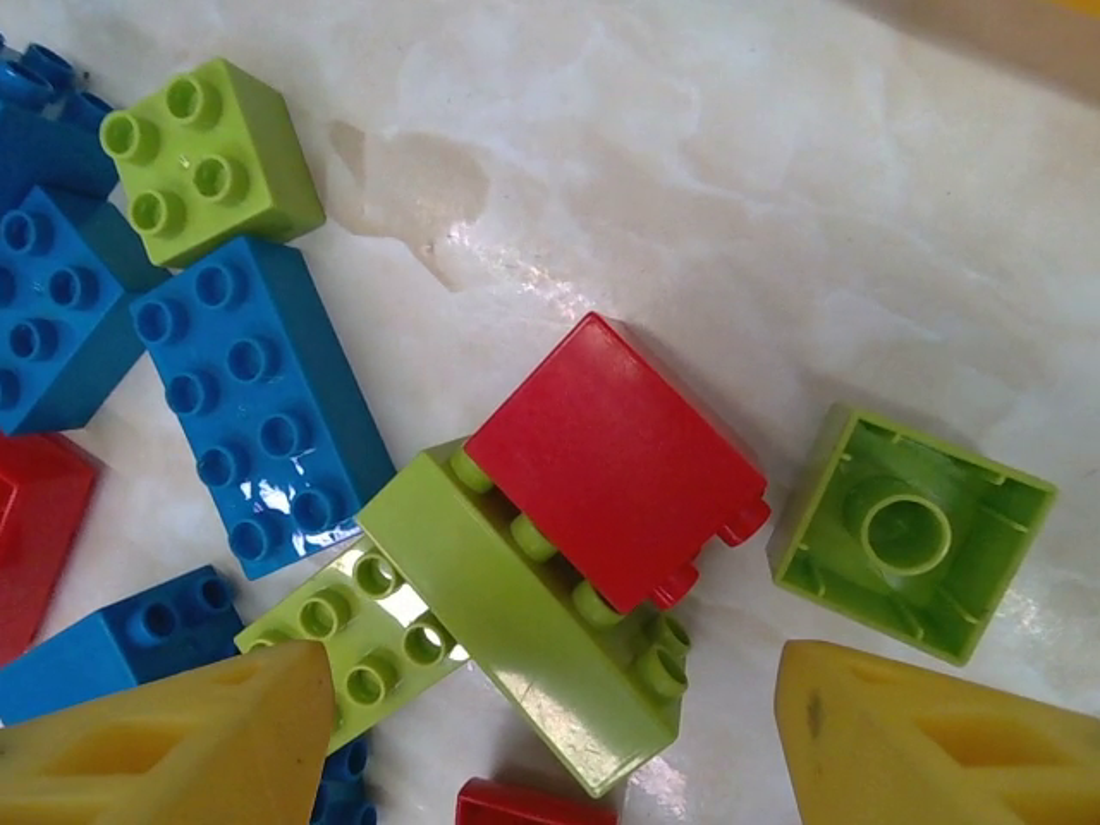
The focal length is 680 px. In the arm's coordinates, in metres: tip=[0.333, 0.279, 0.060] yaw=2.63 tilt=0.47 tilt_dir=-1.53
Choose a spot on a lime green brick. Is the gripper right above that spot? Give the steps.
Lime green brick: at (593, 674)
Spot straight below the gripper: (582, 629)
Error right in the image ≈ 0.002 m
Error up in the image ≈ -0.008 m
Image right, in the arm's axes = (cos(yaw), sin(yaw)) = (cos(2.63), sin(2.63)) = (-0.872, 0.490)
Image up, in the arm's axes = (-sin(yaw), cos(yaw)) = (-0.490, -0.872)
Move = error right × image right + error up × image up = 0.002 × (-0.872, 0.490) + (-0.008) × (-0.490, -0.872) = (0.002, 0.008) m
New position = tip + move = (0.333, 0.279) + (0.002, 0.008) = (0.335, 0.287) m
Distance to move = √(0.002² + 0.008²) = 0.008 m
Lined up (within 0.02 m)? 0.008 < 0.02, so yes
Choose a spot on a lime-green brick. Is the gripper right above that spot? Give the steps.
Lime-green brick: at (208, 155)
Spot straight below the gripper: (582, 629)
Error right in the image ≈ -0.073 m
Error up in the image ≈ 0.084 m
Image right, in the arm's axes = (cos(yaw), sin(yaw)) = (cos(2.63), sin(2.63)) = (-0.872, 0.490)
Image up, in the arm's axes = (-sin(yaw), cos(yaw)) = (-0.490, -0.872)
Move = error right × image right + error up × image up = -0.073 × (-0.872, 0.490) + 0.084 × (-0.490, -0.872) = (0.022, -0.109) m
New position = tip + move = (0.333, 0.279) + (0.022, -0.109) = (0.355, 0.170) m
Distance to move = √(0.022² + (-0.109)²) = 0.111 m
Lined up (within 0.02 m)? 0.111 ≥ 0.02, so no
